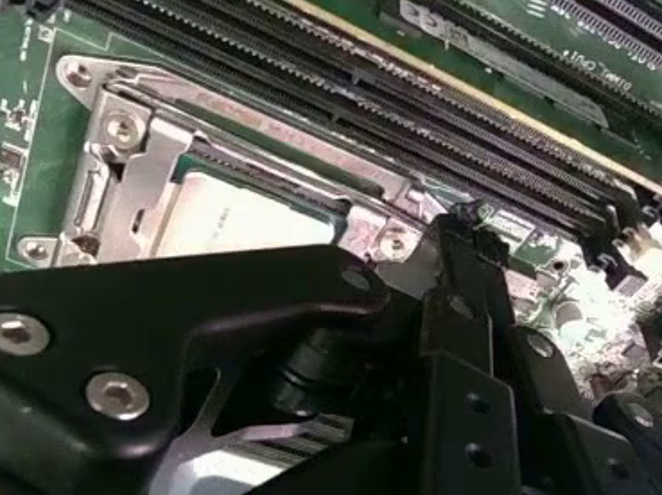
camera range to the cover at (x=144, y=182):
17cm
the cpu at (x=243, y=210) distance from viewpoint:
18cm
nearest pick (the surface at (x=169, y=241), the surface at (x=255, y=278)):
the surface at (x=255, y=278)
the surface at (x=0, y=178) vs the surface at (x=275, y=433) farther:
the surface at (x=0, y=178)
depth to the surface at (x=78, y=486):
7cm
relative depth the surface at (x=621, y=171) wrt the surface at (x=203, y=451):
3cm
real distance the surface at (x=255, y=278) to the cover at (x=144, y=182):
8cm
